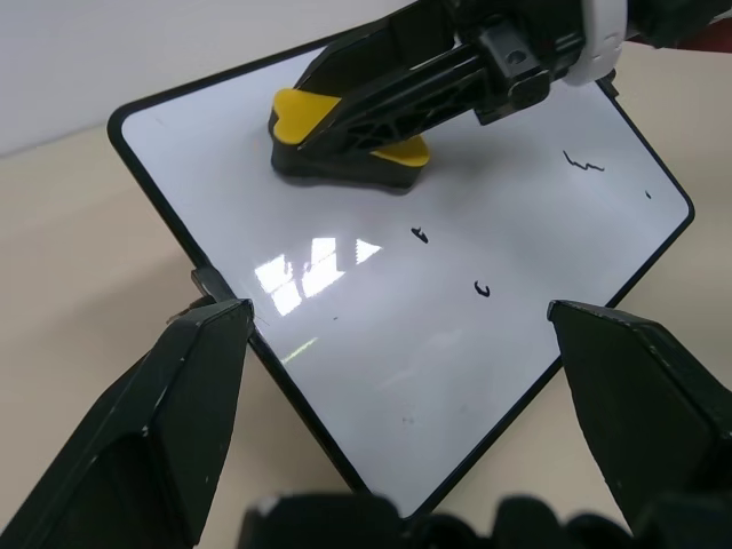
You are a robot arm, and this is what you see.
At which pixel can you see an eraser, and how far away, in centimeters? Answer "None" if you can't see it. (299, 113), 18cm
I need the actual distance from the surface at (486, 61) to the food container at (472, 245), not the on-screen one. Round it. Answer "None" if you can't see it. None
